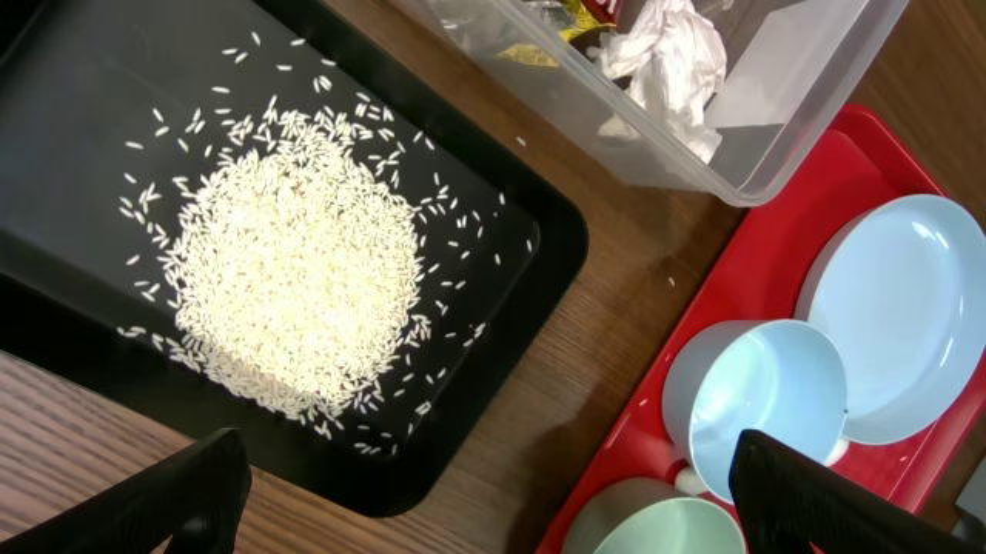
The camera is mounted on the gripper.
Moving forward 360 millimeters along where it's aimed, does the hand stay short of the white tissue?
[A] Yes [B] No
B
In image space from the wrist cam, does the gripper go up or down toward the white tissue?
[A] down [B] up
B
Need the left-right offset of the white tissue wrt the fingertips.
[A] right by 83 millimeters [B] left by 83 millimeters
A
